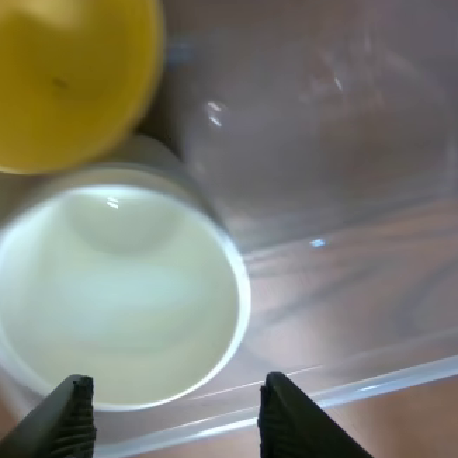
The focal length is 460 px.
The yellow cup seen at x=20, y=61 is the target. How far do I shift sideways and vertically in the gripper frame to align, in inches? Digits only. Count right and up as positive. -2, 2
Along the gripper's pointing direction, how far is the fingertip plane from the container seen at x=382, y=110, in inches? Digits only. 6
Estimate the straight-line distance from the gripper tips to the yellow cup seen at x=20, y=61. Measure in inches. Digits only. 6
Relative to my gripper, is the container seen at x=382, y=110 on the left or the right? right
